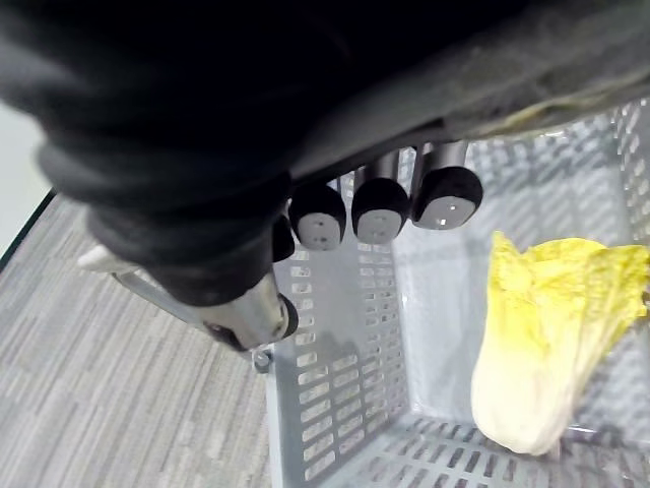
- How do the surface at [412, 76] and the surface at [412, 320] compare, which is closer to the camera? Return JSON.
- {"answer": "surface at [412, 76]"}
- How far is the surface at [352, 306] from where the picture was taken, in metres? Return JSON.
- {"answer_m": 0.279}
- Is the surface at [438, 237] farther from the camera than the surface at [366, 417], or is it the other way around? Return JSON.
- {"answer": "surface at [438, 237]"}
- How far from the camera would you say the surface at [142, 174] is, in metres? Return JSON.
- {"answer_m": 0.048}
- Estimate the distance from the camera to the surface at [421, 286]. (in metres) Return JSON.
- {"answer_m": 0.332}
- I'd like to know the distance between the surface at [412, 320] and the surface at [438, 237]. (in metres) Return JSON.
- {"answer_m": 0.095}
- I need the actual distance from the surface at [412, 76] to the surface at [366, 417], not the on-screen one. (in metres) Return JSON.
- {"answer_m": 0.280}
